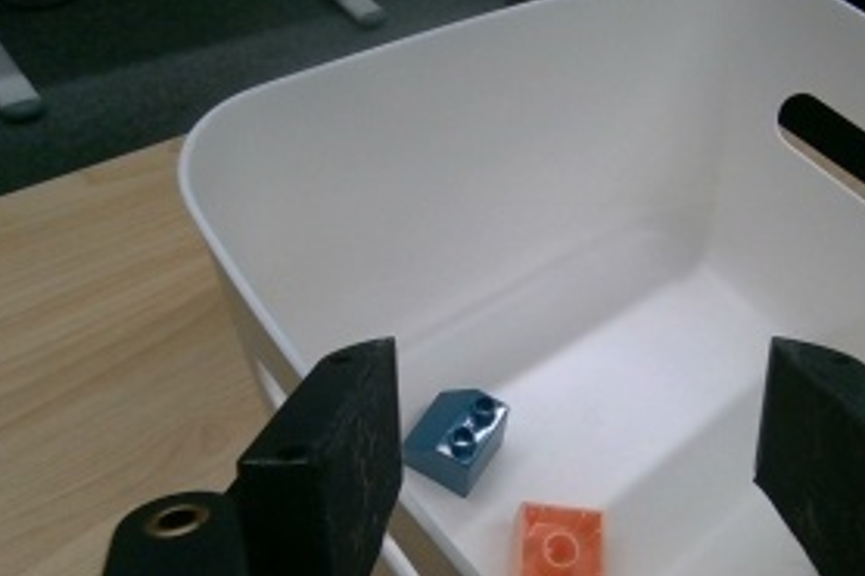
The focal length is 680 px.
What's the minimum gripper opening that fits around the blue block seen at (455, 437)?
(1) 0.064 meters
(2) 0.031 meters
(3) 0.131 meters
(2) 0.031 meters
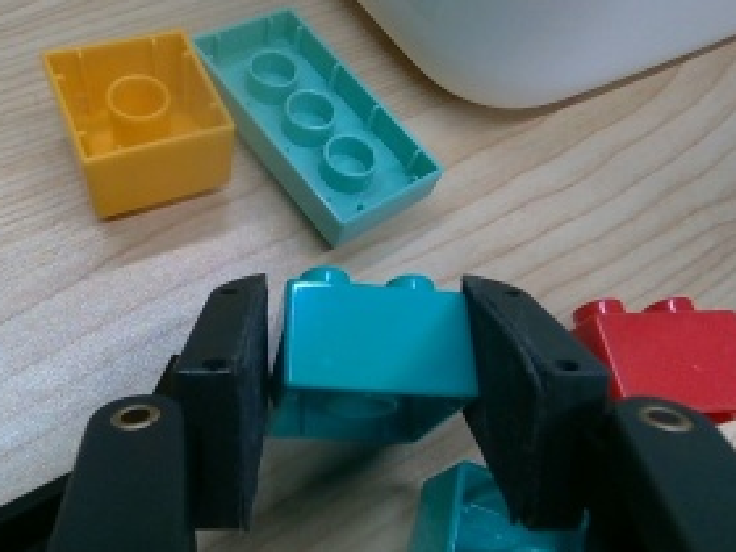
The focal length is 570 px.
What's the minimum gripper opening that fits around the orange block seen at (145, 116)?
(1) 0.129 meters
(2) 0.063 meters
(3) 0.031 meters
(3) 0.031 meters
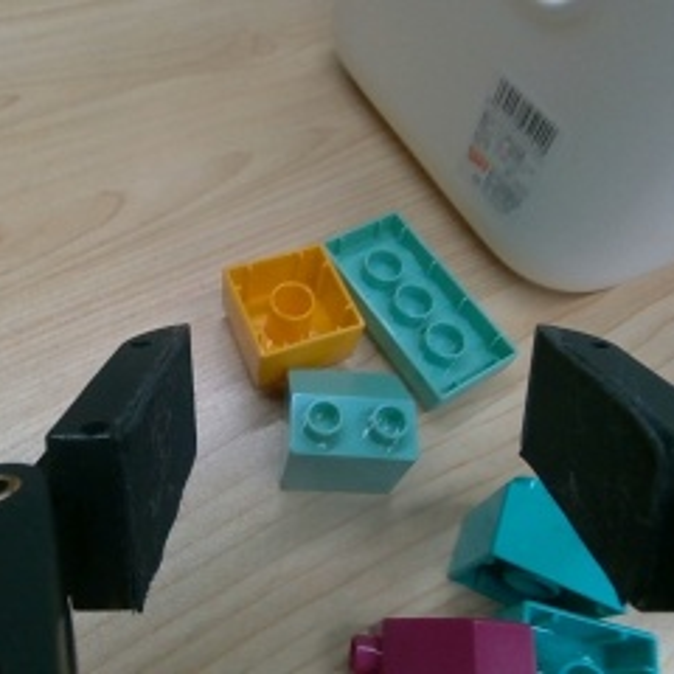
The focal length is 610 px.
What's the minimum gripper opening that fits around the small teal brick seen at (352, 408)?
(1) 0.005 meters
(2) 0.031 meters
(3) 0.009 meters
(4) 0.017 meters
(2) 0.031 meters
